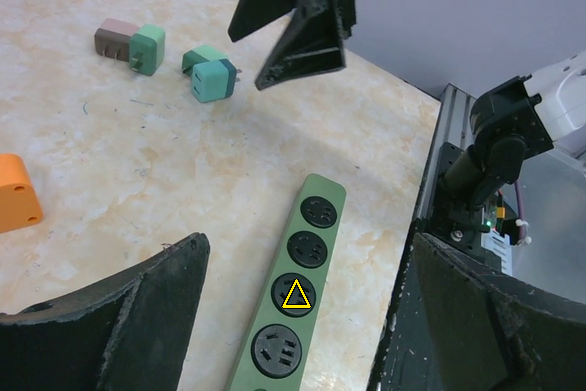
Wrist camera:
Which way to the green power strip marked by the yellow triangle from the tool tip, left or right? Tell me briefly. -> Left, no doubt.
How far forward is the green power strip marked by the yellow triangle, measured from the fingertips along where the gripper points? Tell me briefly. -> Roughly 0.038m ahead of the tips.
